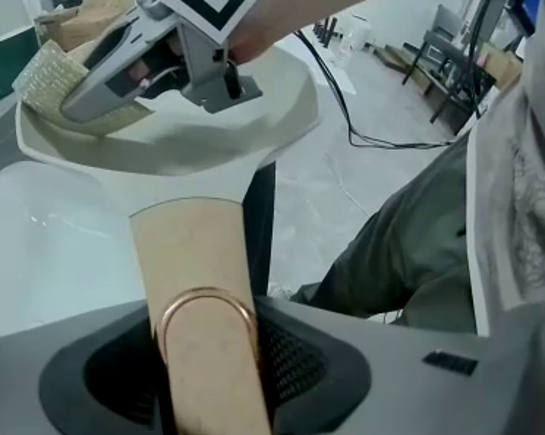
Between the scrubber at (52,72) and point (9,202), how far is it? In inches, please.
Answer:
8.0
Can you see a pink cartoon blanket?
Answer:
no
